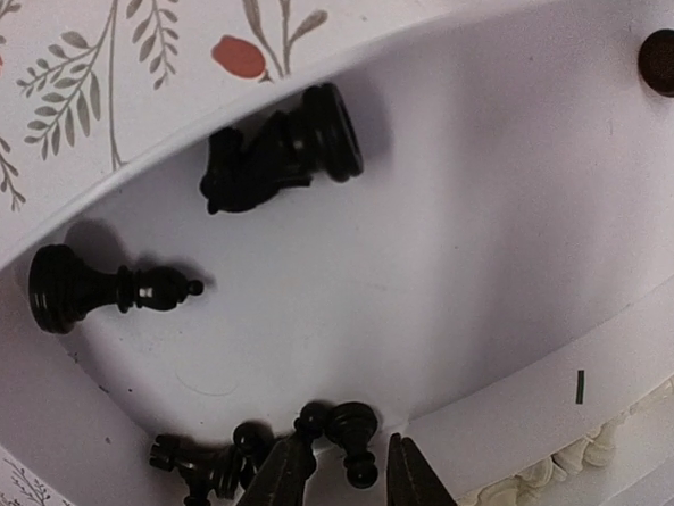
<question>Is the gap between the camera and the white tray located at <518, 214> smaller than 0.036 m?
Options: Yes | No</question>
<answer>No</answer>
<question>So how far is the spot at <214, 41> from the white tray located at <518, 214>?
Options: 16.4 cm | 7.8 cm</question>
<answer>7.8 cm</answer>
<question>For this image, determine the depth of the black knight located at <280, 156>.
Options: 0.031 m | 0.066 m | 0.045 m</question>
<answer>0.066 m</answer>
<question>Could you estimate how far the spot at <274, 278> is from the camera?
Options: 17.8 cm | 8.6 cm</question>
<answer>8.6 cm</answer>
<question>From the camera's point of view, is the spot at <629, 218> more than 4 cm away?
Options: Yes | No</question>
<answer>Yes</answer>
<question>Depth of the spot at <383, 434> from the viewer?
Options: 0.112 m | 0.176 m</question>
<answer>0.112 m</answer>
